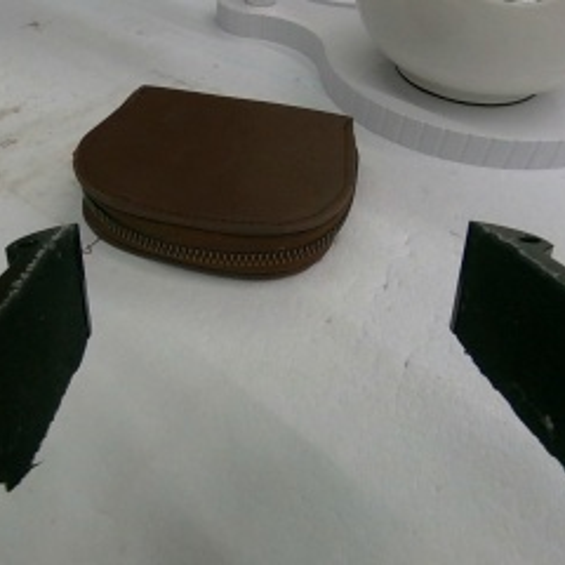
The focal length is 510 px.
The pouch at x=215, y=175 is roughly one hundred one millimetres across.
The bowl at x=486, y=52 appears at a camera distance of two hundred nine millimetres.
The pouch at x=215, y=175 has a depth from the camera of one hundred eighty-four millimetres.
